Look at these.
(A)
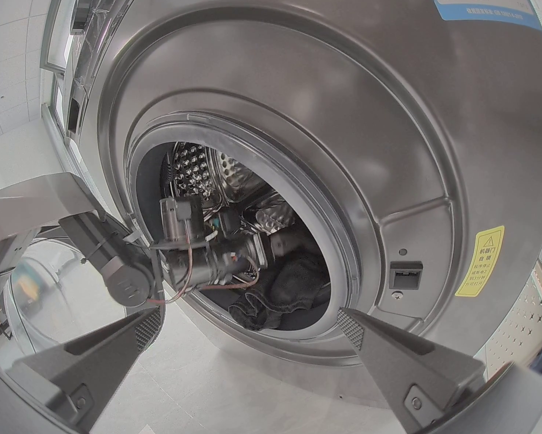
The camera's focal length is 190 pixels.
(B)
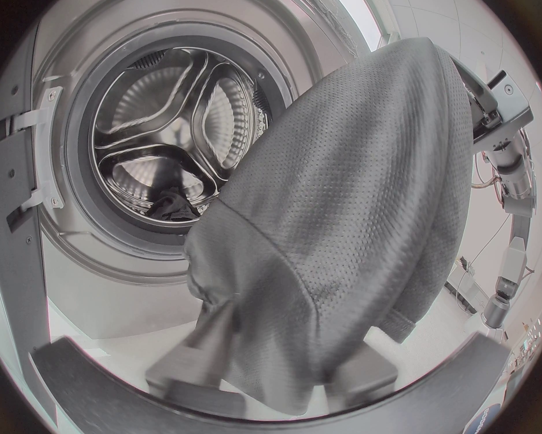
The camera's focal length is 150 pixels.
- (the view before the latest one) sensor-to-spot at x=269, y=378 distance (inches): 18
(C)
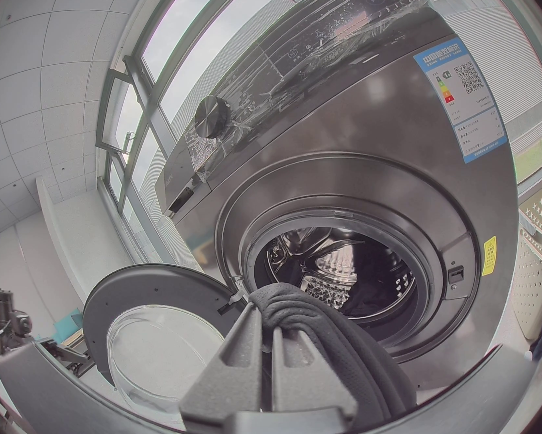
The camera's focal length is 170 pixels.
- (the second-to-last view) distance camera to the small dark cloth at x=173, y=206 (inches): 11
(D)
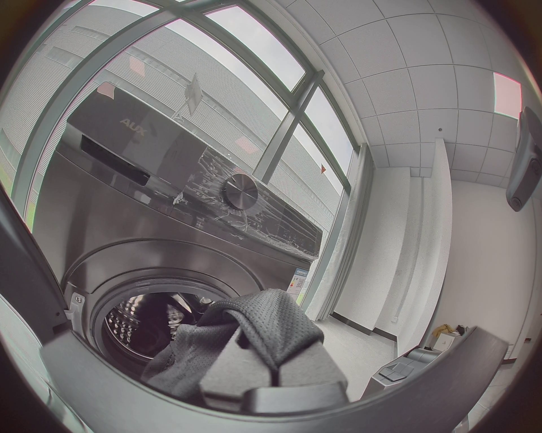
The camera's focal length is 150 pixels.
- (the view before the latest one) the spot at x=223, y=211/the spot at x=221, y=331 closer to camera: spot at x=223, y=211
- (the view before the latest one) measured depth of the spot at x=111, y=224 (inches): 104
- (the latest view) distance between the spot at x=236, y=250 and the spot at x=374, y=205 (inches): 110
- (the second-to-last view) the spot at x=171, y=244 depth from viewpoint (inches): 82
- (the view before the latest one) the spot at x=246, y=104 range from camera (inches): 7
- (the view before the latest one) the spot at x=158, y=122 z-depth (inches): 49
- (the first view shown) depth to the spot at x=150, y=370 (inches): 20
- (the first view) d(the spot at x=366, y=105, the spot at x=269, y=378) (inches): 25
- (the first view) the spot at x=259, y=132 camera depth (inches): 4
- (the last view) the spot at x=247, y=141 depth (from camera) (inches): 44
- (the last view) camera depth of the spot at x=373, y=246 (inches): 81
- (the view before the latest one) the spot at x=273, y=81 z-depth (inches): 6
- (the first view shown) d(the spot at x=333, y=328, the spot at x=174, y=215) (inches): 9
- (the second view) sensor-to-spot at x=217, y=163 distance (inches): 19
